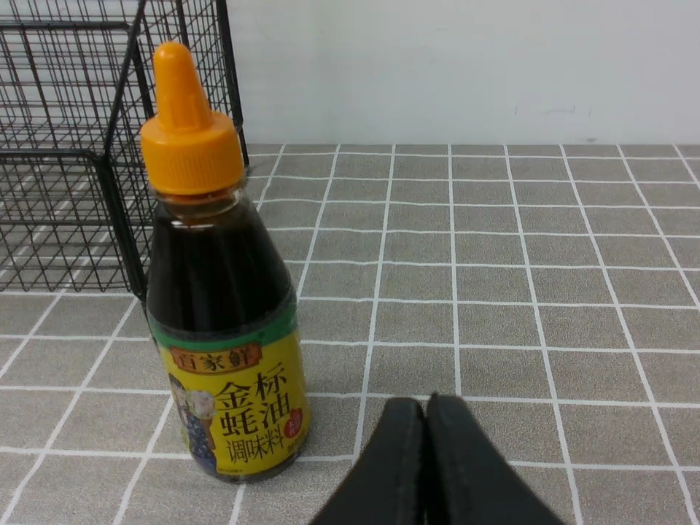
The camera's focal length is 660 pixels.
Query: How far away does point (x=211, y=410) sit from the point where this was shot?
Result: approximately 26.8 centimeters
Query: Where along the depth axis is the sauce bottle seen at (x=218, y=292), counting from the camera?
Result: approximately 23.9 centimeters
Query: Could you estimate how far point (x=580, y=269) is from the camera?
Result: approximately 42.5 centimeters
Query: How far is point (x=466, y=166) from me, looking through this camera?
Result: approximately 54.6 centimeters
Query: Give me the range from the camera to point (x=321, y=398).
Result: approximately 34.4 centimeters
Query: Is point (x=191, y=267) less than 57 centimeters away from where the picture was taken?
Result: yes
